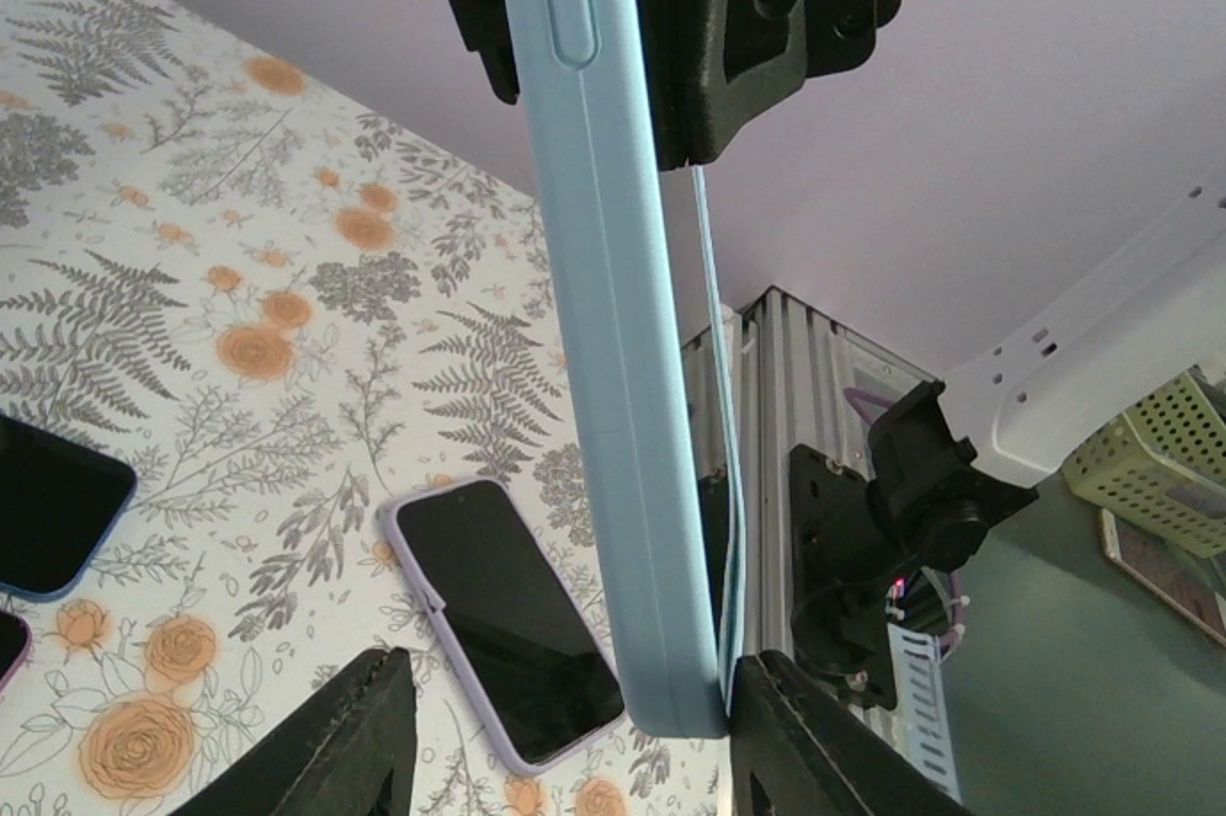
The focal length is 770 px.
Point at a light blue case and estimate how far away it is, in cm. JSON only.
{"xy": [575, 25], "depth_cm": 6.9}
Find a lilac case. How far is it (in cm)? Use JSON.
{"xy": [392, 505], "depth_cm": 41.3}
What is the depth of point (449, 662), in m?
0.374
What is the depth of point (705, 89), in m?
0.108
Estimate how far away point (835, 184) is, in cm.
67.8
